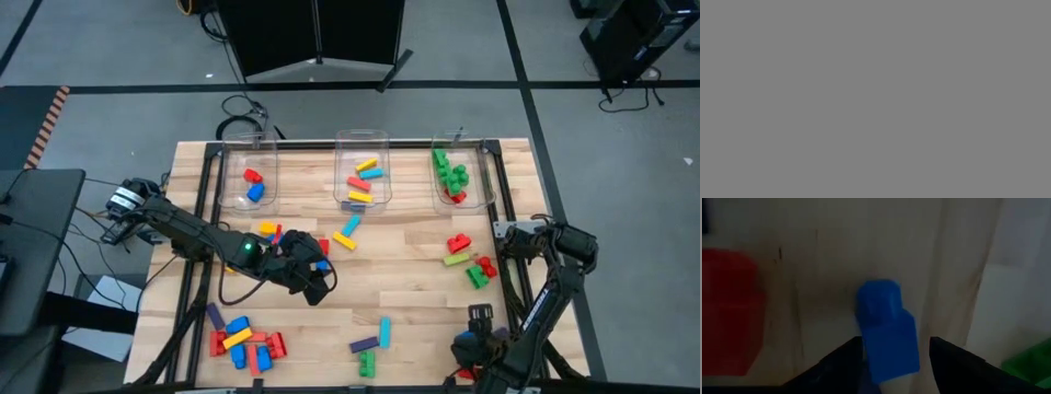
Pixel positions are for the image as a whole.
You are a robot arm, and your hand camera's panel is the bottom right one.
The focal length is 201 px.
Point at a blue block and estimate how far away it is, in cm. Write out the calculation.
Pixel: (886, 330)
Endpoints: (876, 280), (899, 375)
Size in the image = √((899 − 876)² + (375 − 280)²) = 98 px
True size ≈ 5.9 cm
Distance from the camera = focal length × true size / size in the image = 201 × 5.9 / 98 = 12.1 cm
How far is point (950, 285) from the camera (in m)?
0.148
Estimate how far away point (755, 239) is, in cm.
10.8
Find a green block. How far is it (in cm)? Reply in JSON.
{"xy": [1044, 361], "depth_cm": 17.9}
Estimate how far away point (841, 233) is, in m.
0.118
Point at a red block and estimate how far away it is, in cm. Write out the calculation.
Pixel: (720, 312)
Endpoints: (722, 250), (722, 375)
Size in the image = 375 − 250 = 125 px
True size ≈ 6.0 cm
Distance from the camera = focal length × true size / size in the image = 201 × 6.0 / 125 = 9.6 cm
